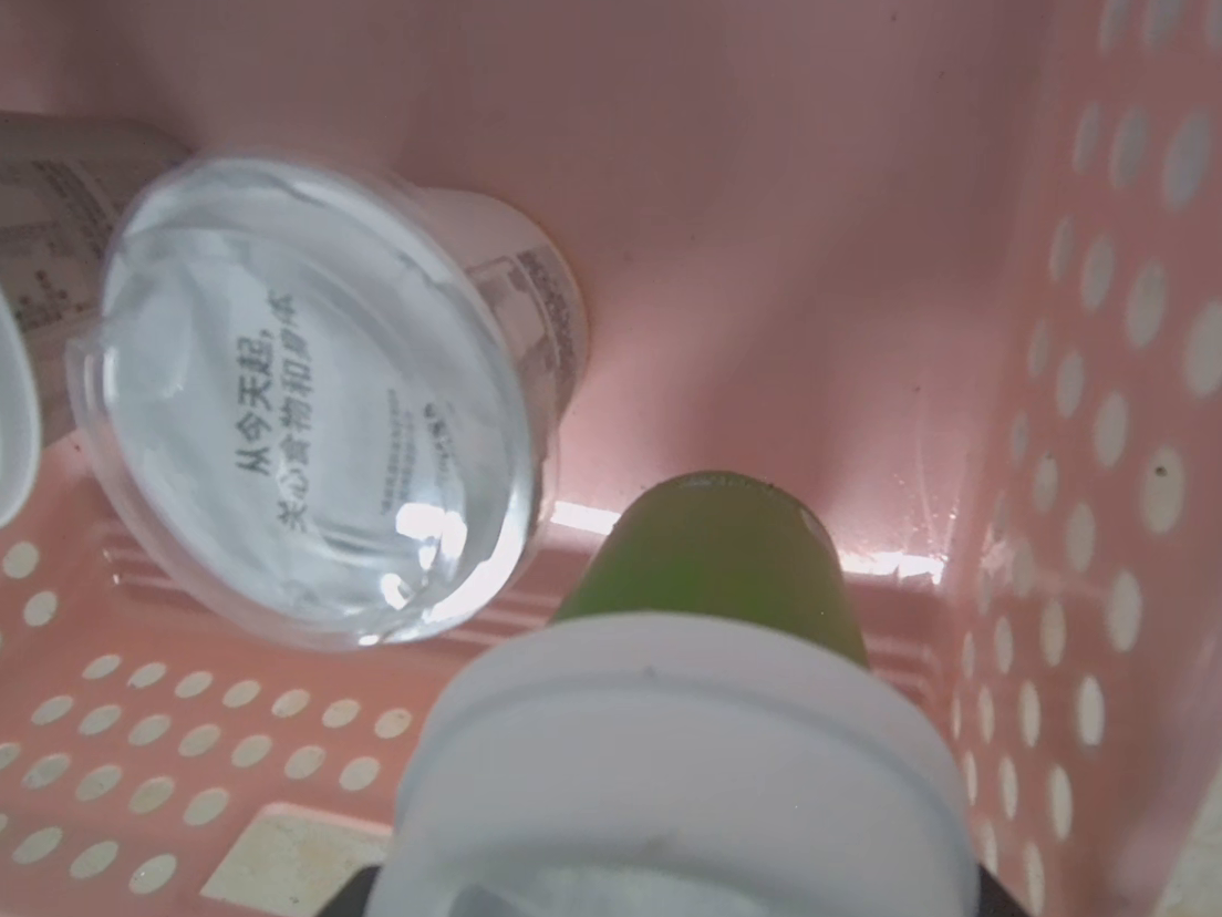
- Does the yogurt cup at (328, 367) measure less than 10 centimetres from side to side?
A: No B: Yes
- B
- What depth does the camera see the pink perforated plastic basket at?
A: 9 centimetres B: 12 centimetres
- B
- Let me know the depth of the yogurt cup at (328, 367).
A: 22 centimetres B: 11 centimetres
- B
